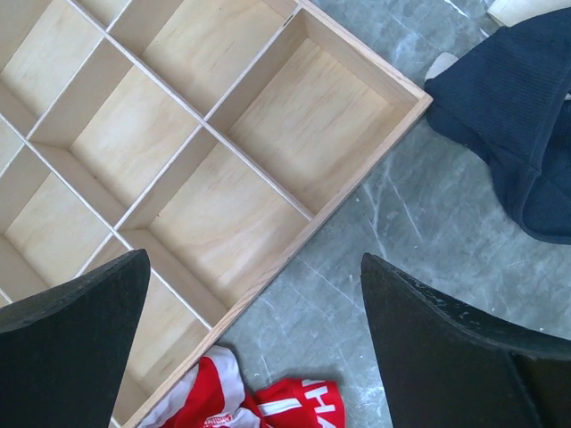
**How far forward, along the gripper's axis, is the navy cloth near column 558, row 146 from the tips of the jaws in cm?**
I'd say 12.3 cm.

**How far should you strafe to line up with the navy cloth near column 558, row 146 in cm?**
My estimate is 20.3 cm to the right.

